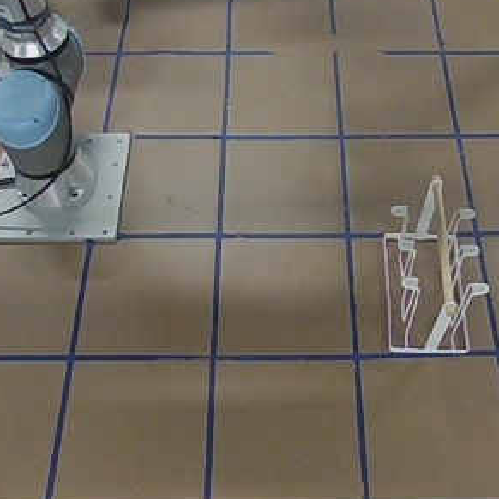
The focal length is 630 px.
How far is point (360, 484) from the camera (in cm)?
95.9
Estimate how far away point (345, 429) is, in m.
1.001
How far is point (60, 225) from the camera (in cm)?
118.1
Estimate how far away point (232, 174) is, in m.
1.253
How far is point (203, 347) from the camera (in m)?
1.071
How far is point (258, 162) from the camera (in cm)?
127.0
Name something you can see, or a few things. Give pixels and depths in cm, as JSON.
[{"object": "white wire cup rack", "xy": [429, 294], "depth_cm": 111.5}]
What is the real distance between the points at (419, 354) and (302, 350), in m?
0.195
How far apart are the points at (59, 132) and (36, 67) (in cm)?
11.9
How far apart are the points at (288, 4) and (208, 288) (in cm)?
77.7
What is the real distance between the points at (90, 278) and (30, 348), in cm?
15.9
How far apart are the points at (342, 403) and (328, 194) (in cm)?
41.6
